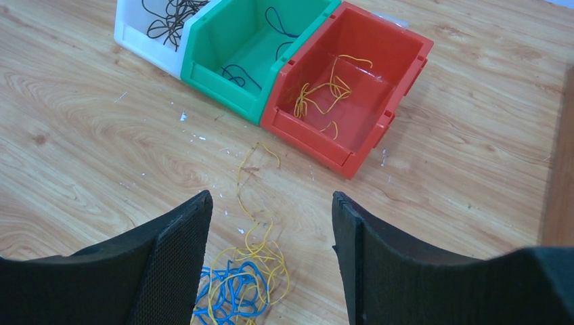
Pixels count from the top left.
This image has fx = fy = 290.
3D distance between point (83, 82) and point (233, 258) (cm): 32
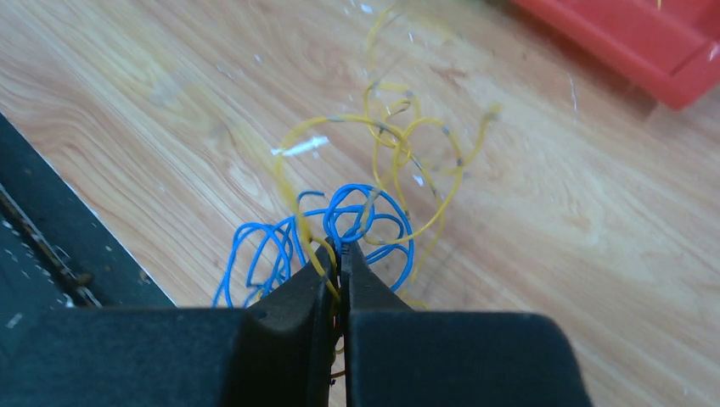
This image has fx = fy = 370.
3D distance between point (18, 91) and point (126, 55) (cm): 8
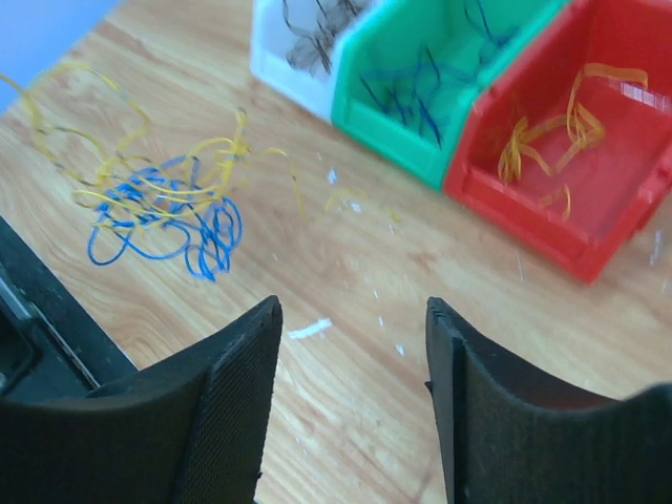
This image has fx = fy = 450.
3D distance between point (252, 134) and point (602, 145) (cm): 31
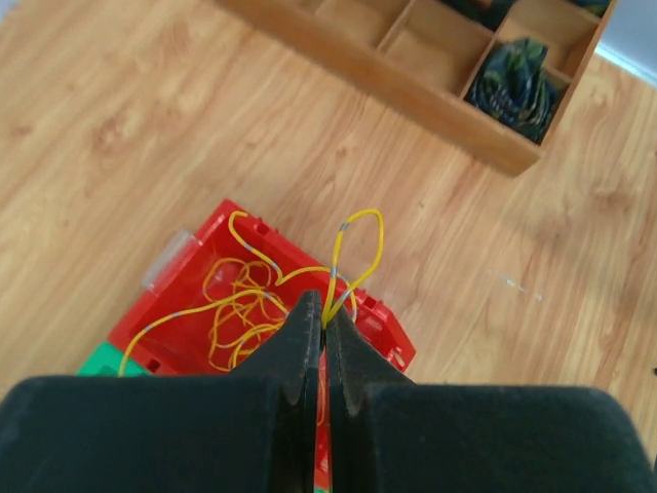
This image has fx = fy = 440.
3D distance between point (522, 240) and point (259, 466) (cm): 43
